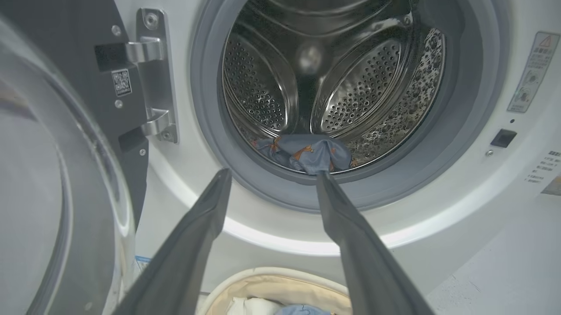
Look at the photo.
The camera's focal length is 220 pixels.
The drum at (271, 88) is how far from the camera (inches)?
24.2 inches or so.

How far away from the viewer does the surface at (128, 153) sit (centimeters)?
That's 20.9 centimeters.

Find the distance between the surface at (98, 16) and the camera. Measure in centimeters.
14.7 centimeters, roughly.

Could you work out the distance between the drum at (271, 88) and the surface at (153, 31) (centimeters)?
Somewhere around 42.7 centimeters.

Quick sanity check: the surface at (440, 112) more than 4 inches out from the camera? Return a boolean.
true

